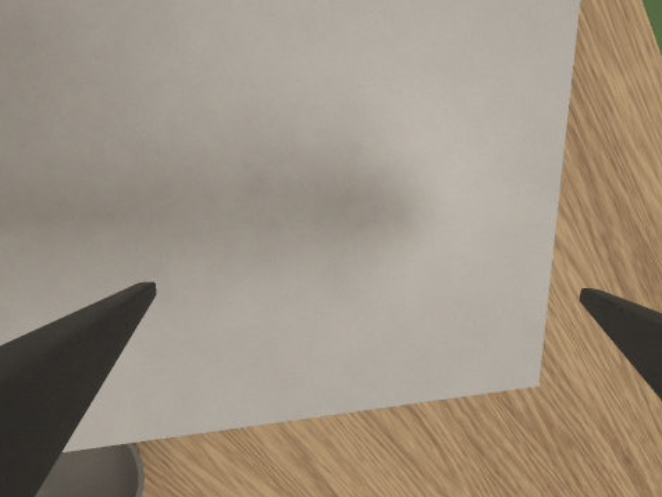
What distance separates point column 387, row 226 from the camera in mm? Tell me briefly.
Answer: Approximately 165 millimeters.
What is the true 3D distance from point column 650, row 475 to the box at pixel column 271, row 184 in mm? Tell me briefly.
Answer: approx 386 millimeters
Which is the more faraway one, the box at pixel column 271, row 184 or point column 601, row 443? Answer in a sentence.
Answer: Point column 601, row 443 is farther.
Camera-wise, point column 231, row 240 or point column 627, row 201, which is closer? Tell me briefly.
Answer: Should be point column 231, row 240.
